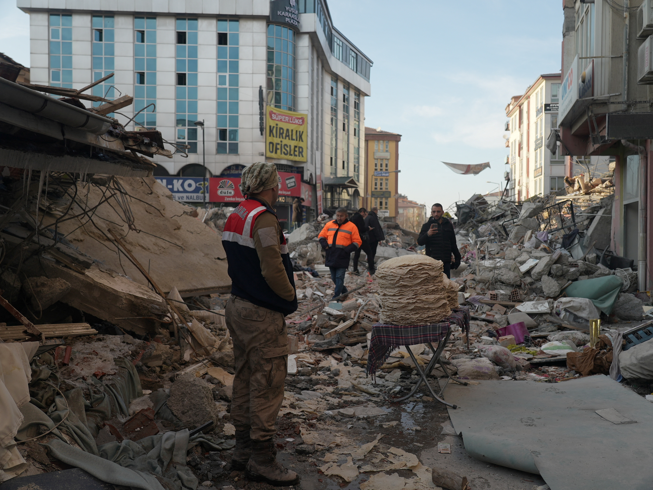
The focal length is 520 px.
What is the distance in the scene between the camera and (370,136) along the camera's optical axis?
67481 millimetres

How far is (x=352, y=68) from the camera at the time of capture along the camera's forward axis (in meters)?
51.8

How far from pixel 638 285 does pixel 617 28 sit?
5.41m

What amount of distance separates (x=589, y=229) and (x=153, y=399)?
1398 cm

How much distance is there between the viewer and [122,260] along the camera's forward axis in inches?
295

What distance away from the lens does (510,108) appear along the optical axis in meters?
55.8

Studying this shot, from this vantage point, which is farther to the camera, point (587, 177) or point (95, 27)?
point (95, 27)

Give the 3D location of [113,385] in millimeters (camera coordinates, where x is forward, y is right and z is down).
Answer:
(4471, -1808, 1192)

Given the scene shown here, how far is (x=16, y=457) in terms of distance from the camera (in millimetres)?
2688

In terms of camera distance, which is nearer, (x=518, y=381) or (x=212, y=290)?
(x=518, y=381)

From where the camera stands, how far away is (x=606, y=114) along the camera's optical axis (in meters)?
8.58

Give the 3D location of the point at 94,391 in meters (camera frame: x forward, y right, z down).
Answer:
(4.24, -1.86, 1.18)

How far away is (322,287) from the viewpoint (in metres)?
12.8

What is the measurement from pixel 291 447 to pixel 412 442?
96cm

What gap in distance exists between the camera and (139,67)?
37.2 metres

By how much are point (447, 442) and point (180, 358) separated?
3318 millimetres

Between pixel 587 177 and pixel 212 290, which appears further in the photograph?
pixel 587 177

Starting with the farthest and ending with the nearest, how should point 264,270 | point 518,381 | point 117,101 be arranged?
point 518,381 → point 117,101 → point 264,270

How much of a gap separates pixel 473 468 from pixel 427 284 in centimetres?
180

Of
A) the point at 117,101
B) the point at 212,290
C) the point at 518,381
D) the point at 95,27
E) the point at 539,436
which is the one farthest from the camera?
the point at 95,27

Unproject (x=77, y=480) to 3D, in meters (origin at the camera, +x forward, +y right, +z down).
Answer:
(2.76, -1.31, 1.23)

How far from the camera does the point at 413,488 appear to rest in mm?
3368

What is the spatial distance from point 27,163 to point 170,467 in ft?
7.78
